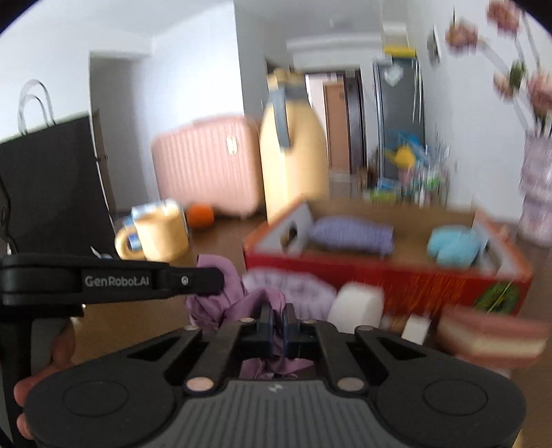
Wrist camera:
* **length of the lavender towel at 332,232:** 14.0 cm
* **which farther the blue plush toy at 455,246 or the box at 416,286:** the blue plush toy
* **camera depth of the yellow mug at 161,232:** 42.9 cm
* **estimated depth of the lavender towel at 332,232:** 40.3 cm
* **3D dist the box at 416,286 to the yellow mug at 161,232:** 40.5 cm
